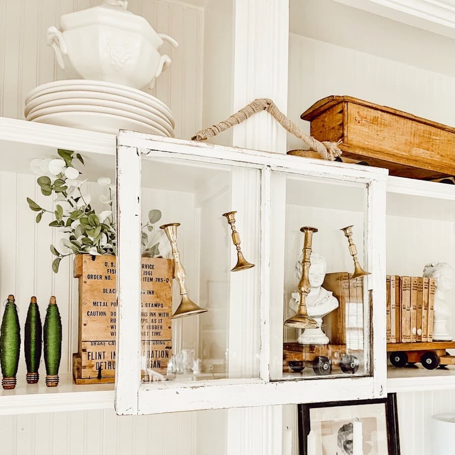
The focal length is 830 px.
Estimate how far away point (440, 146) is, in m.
2.05
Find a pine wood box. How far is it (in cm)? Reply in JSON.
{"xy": [105, 316], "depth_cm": 162.5}
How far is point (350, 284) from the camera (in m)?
1.78
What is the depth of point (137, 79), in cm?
171.4
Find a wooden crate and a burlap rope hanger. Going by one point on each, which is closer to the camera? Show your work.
Wooden crate: pixel (384, 136), depth ≈ 195.5 cm
Burlap rope hanger: pixel (280, 118), depth ≈ 174.8 cm
Comparison: 174.8 < 195.5
Closer to the camera: burlap rope hanger
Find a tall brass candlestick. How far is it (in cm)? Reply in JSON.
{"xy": [303, 287], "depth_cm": 171.9}
